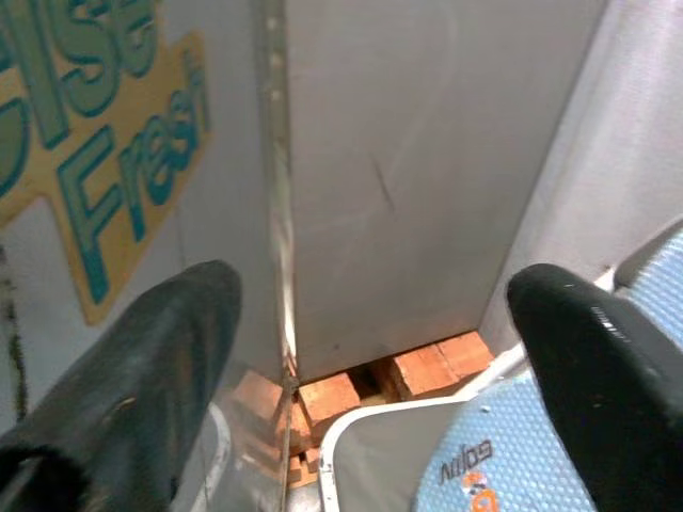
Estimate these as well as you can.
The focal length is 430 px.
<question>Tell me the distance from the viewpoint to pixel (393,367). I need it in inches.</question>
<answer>31.1 inches</answer>
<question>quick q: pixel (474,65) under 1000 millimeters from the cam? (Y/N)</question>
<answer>Y</answer>
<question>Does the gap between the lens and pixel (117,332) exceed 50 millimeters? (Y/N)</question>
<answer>Y</answer>
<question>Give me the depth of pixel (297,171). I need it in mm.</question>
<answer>453 millimeters</answer>
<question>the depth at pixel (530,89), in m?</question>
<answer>0.514 meters</answer>
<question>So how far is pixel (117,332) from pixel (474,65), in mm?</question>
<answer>480 millimeters</answer>
